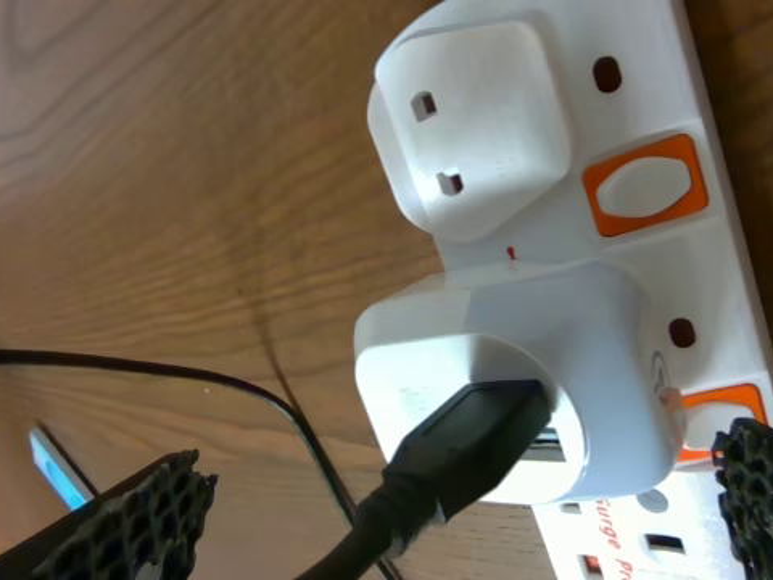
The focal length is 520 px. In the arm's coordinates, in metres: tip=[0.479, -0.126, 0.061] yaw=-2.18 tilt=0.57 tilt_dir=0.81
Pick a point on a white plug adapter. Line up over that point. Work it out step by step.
White plug adapter: at (474, 147)
Going straight down, the gripper lands at: (571, 337)
Gap right in the picture ≈ -0.015 m
Gap up in the picture ≈ 0.055 m
Picture right, in the arm's axes = (cos(yaw), sin(yaw)) = (cos(-2.18), sin(-2.18)) = (-0.572, -0.820)
Picture up, in the arm's axes = (-sin(yaw), cos(yaw)) = (0.820, -0.572)
Move = gap right · picture right + gap up · picture up = -0.015 · (-0.572, -0.820) + 0.055 · (0.820, -0.572) = (0.054, -0.019) m
Goal = tip + move = (0.479, -0.126) + (0.054, -0.019) = (0.533, -0.145) m
Distance to move = √(0.054² + (-0.019)²) = 0.057 m
Lined up to begin with (within 0.02 m)? 0.057 ≥ 0.02, so no
